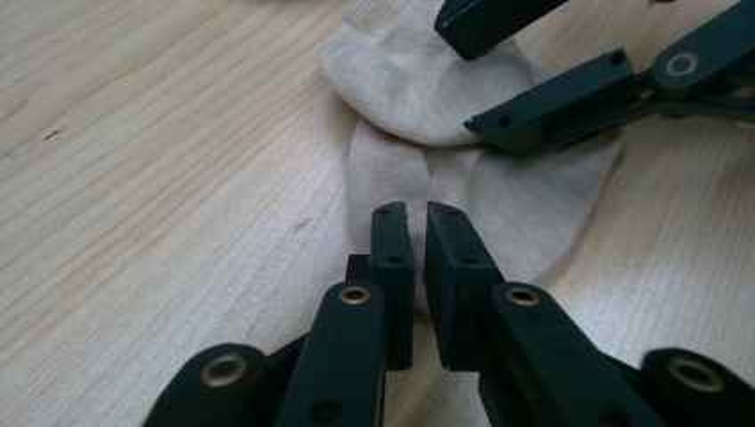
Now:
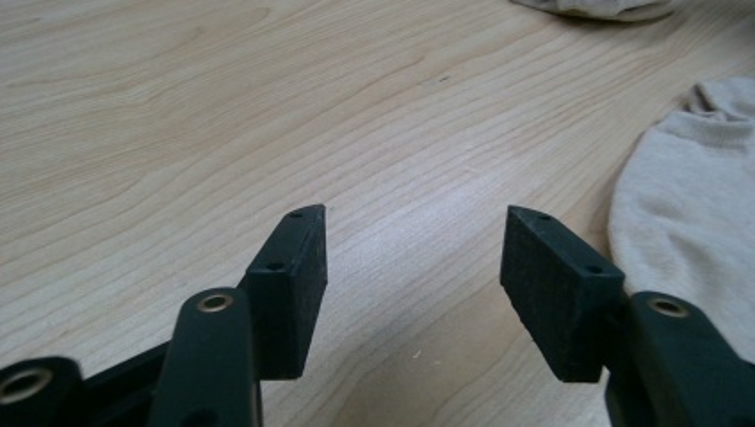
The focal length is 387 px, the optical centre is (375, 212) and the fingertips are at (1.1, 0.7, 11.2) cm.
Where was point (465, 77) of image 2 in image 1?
[89, 122]
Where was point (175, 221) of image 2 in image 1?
out of view
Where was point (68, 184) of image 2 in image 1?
out of view
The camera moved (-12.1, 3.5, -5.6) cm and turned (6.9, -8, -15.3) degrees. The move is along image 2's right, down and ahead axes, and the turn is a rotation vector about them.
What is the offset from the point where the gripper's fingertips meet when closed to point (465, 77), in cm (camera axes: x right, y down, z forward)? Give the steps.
Same point in image 1: (89, 122)
Lens distortion: small
With the camera's turn undone = (89, 122) rotated by (-6.9, 8, 15.3) degrees = (195, 117)
Disparity in x = 195 - 465 = -270 px
Pixels from centre = 195 - 375 = -180 px
Depth = (focal length * move right - pixels from centre * move ahead) / disparity = (387 * (-12.1) - (-180) * (-5.6)) / (-270) = (-4682.7 - 1008) / (-270) = -5690.7 / (-270) = 21.1 cm
Right of the camera = (x - centre x) * depth / focal length = (465 - 375) * 21.1 / 387 = 4.9 cm
Down from the camera = (y - centre y) * depth / focal length = (77 - 212) * 21.1 / 387 = -7.4 cm
From the fingertips = (right, down, depth) - fingertips = (4.9, -7.4, 21.1) - (1.1, 0.7, 11.2) = (3.8, -8.1, 9.9) cm
Between the fingers? no
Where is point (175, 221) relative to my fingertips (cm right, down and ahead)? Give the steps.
Same point in image 1: out of view, so can't triangulate
Depth ≈ 15.2 cm
Right of the camera = (x - centre x) * depth / focal length = (175 - 375) * 15.2 / 387 = -7.9 cm
Down from the camera = (y - centre y) * depth / focal length = (221 - 212) * 15.2 / 387 = 0.4 cm
From the fingertips = (right, down, depth) - fingertips = (-7.9, 0.4, 15.2) - (1.1, 0.7, 11.2) = (-9.0, -0.3, 4.0) cm
Between the fingers? no
